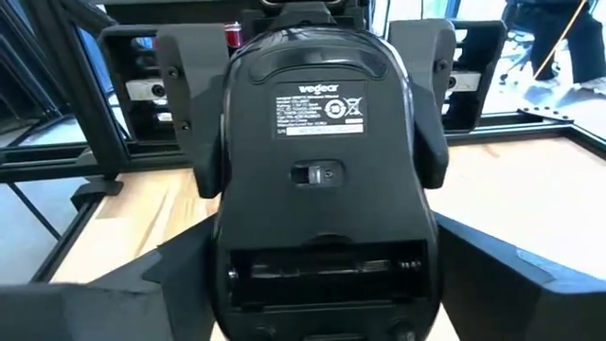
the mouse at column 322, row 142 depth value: 8.1 cm
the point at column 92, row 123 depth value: 39.6 cm
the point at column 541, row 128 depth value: 49.6 cm
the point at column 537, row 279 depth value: 6.0 cm
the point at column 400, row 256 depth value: 7.8 cm
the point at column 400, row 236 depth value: 7.7 cm
